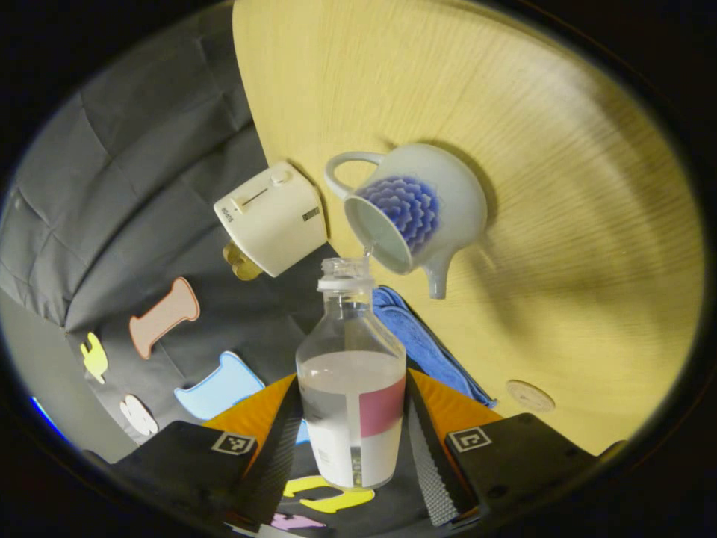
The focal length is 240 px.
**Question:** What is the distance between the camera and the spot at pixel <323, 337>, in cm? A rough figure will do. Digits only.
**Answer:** 11

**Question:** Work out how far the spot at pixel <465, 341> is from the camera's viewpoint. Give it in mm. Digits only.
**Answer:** 246

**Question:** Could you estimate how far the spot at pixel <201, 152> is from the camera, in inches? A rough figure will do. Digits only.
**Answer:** 17

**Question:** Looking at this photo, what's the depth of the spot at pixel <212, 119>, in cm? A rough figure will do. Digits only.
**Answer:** 42

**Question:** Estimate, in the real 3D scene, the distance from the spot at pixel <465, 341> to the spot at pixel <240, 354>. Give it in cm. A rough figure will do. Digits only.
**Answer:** 53

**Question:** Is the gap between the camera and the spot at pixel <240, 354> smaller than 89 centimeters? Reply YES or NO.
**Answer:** YES

